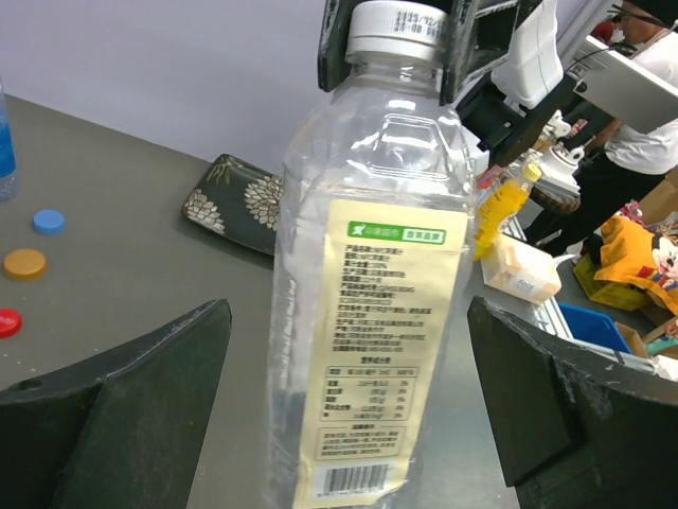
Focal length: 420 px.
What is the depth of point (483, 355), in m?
0.13
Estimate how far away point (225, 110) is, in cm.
71.2
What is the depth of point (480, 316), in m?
0.14
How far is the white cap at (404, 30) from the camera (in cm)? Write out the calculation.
Physical span ~ 3.4 cm
Edge pixels: (350, 29), (444, 31)
Span in the image = sqrt((444 - 350)**2 + (31 - 29)**2) = 94 px
Depth = focal length * physical span / span in the image = 420 * 3.4 / 94 = 15.2 cm
